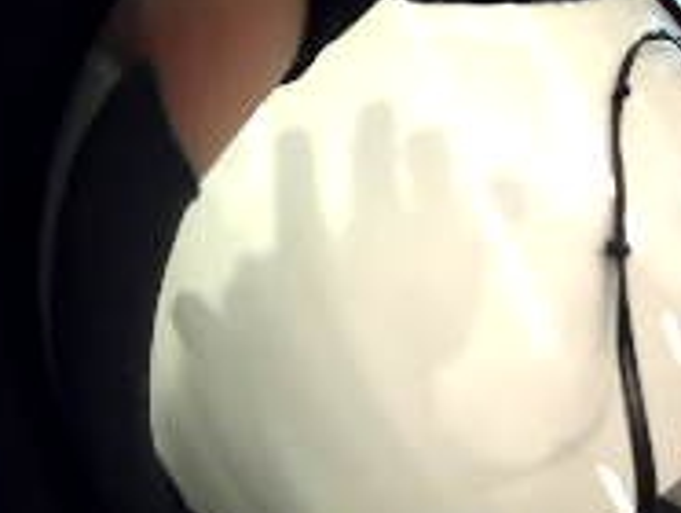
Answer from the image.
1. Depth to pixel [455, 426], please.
11.6 centimetres
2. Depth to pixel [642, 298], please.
10.3 centimetres
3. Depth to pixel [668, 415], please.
8.2 centimetres
